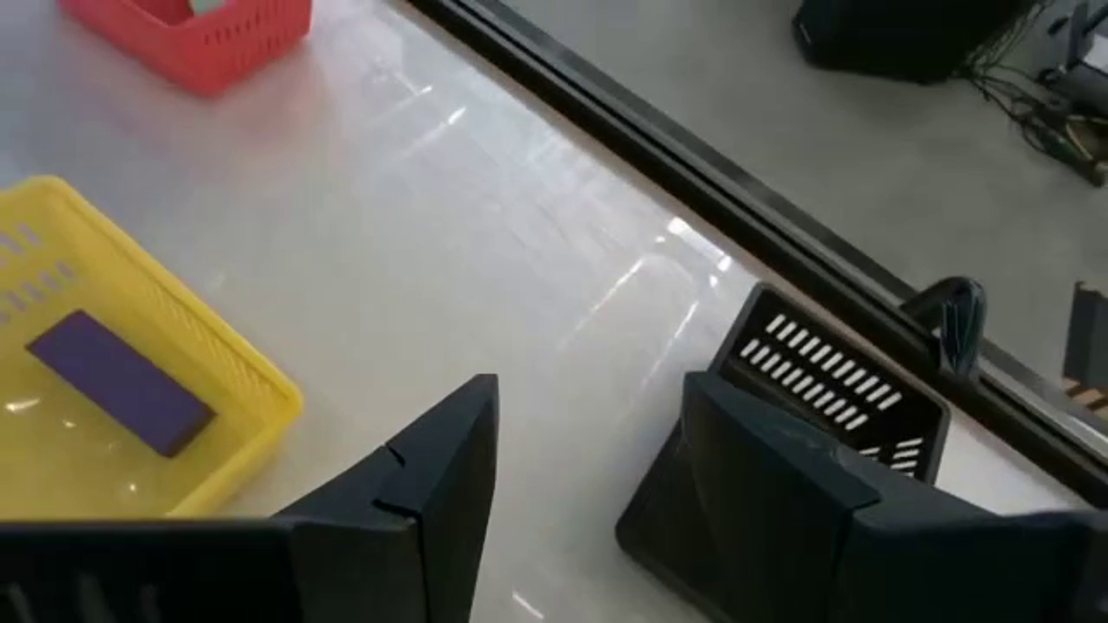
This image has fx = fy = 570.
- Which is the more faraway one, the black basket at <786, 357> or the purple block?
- The black basket is deeper.
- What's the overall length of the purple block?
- Roughly 77 millimetres.
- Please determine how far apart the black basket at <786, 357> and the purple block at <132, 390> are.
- About 311 millimetres.
